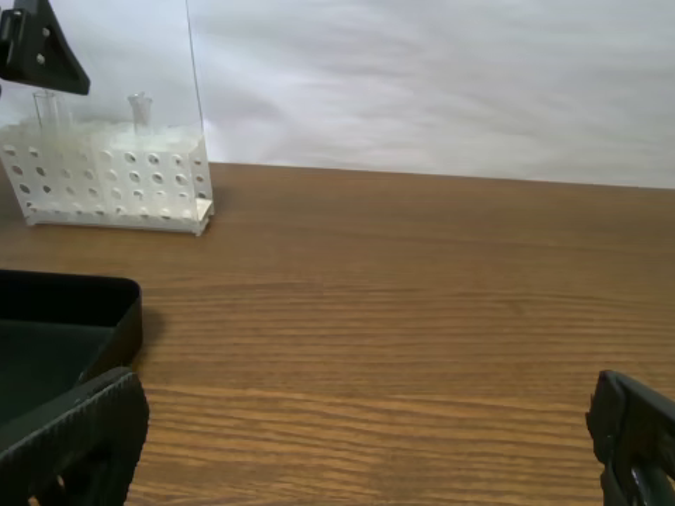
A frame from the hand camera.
Is the black tray at pixel [26, 332] less than 700 millimeters away from the gripper tips or not? Return a boolean.
=> true
